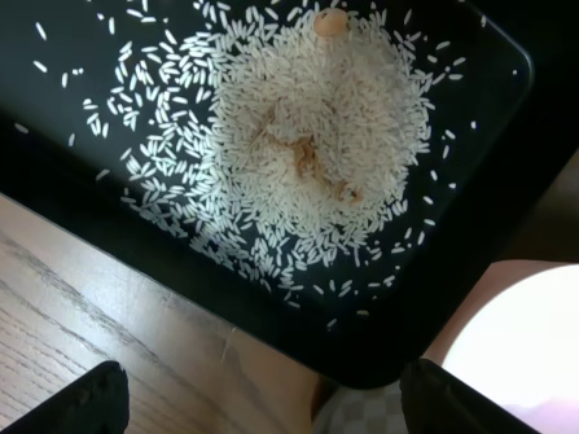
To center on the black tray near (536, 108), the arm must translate right.
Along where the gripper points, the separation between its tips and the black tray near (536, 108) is 13.6 centimeters.
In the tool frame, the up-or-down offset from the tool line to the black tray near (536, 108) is 3.8 centimeters up.
